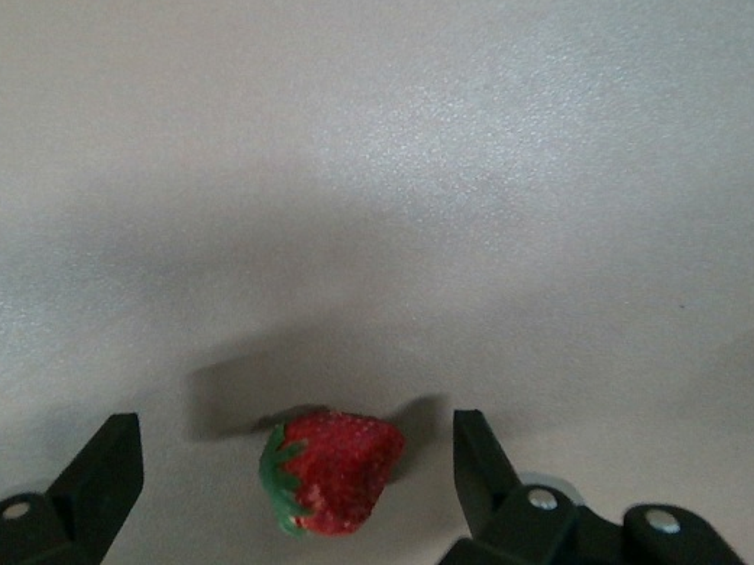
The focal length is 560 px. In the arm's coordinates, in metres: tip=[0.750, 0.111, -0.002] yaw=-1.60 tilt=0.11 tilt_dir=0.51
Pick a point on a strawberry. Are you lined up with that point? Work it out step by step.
Strawberry: at (326, 460)
Spot straight below the gripper: (298, 423)
Offset right in the picture ≈ 0.010 m
Offset up in the picture ≈ -0.002 m
Picture right, in the arm's axes = (cos(yaw), sin(yaw)) = (cos(-1.60), sin(-1.60)) = (-0.029, -1.000)
Picture up, in the arm's axes = (-sin(yaw), cos(yaw)) = (1.000, -0.029)
Move = offset right * picture right + offset up * picture up = 0.010 * (-0.029, -1.000) + (-0.002) * (1.000, -0.029) = (-0.002, -0.010) m
Goal = tip + move = (0.750, 0.111) + (-0.002, -0.010) = (0.748, 0.101) m
Distance to move = sqrt((-0.002)^2 + (-0.010)^2) = 0.010 m
Lined up (within 0.02 m)? 0.010 < 0.02, so yes
